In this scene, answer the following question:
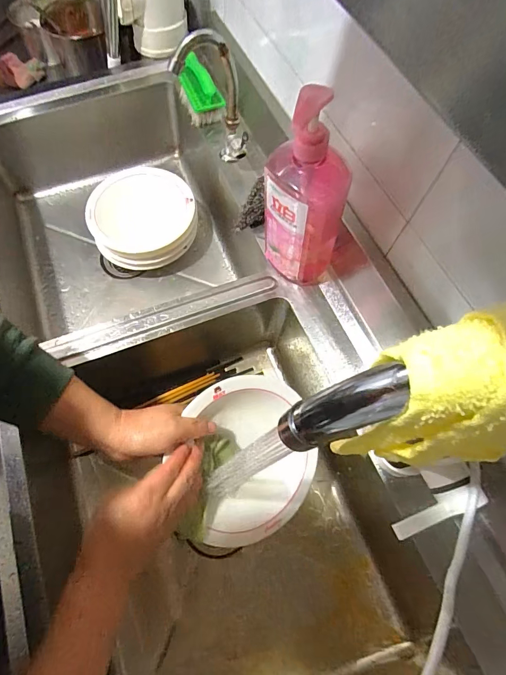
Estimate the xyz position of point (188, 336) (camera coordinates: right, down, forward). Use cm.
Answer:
(-11.8, 0.0, 64.4)

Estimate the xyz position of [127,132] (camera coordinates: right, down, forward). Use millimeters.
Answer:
(-289, -454, 822)

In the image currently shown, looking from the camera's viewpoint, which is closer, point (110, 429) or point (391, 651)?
point (110, 429)

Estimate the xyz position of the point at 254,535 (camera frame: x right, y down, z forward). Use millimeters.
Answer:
(-4, 253, 478)

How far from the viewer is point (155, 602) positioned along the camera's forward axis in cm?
54.0

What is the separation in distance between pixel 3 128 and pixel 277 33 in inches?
23.46

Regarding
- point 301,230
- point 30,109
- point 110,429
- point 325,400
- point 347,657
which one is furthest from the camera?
point 30,109

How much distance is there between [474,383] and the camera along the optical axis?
0.134 metres

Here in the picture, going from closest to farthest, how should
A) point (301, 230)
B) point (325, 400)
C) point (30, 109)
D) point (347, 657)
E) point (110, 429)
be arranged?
point (325, 400)
point (110, 429)
point (301, 230)
point (347, 657)
point (30, 109)

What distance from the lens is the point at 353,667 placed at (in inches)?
20.51

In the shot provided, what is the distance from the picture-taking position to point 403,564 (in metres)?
0.576

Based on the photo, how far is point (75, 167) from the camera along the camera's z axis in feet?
2.723

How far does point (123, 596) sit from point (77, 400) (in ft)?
0.642

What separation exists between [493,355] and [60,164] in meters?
0.942

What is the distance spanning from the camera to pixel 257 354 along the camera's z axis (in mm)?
710

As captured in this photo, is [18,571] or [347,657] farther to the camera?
[347,657]

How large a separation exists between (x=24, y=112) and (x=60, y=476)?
699 millimetres

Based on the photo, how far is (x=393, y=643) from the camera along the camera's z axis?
54.0cm

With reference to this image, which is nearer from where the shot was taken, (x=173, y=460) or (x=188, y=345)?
(x=173, y=460)

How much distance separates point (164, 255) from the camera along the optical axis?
2.379 feet

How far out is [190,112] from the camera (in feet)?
2.358

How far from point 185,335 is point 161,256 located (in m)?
0.184

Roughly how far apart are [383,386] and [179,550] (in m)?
0.550
